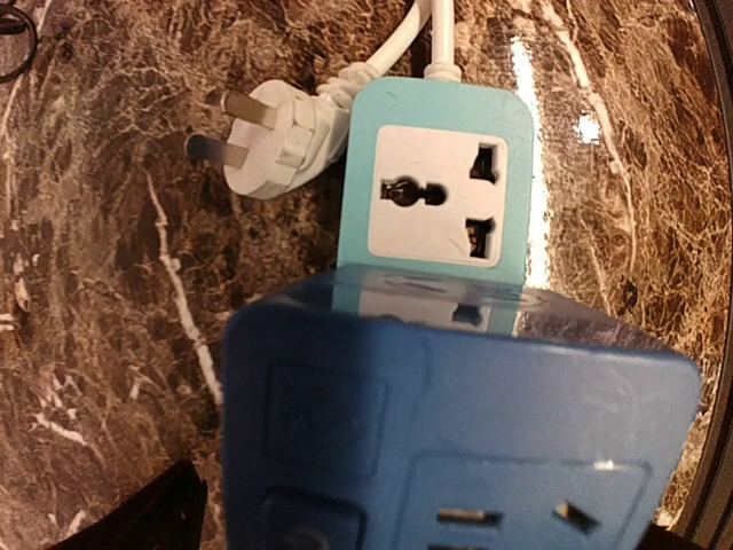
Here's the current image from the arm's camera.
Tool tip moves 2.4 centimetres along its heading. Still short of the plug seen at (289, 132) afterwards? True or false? true
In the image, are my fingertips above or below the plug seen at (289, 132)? below
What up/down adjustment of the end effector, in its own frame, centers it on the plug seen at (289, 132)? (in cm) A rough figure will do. 8 up
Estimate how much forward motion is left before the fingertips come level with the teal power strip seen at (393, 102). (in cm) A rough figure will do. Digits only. 4
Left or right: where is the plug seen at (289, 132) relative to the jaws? left
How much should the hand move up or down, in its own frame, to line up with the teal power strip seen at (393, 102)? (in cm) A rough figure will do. 9 up
